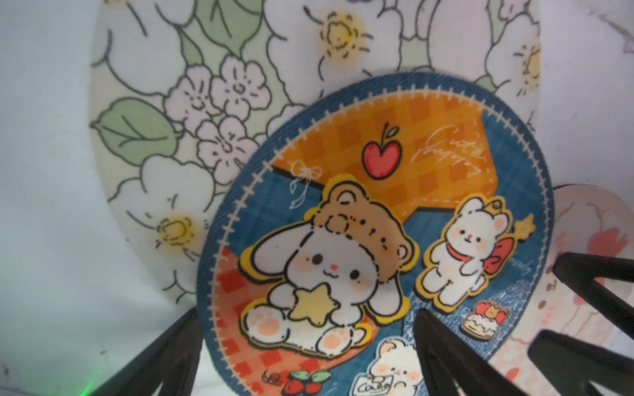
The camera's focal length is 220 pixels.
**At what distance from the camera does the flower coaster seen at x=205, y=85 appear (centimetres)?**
7.0 cm

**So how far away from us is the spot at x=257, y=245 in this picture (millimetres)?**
86 mm

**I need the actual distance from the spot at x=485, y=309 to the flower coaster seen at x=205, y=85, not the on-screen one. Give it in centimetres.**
16.7 cm

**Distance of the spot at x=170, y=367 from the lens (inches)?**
2.7 in

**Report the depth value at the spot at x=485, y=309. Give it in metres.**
0.123 m

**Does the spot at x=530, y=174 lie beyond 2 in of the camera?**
yep

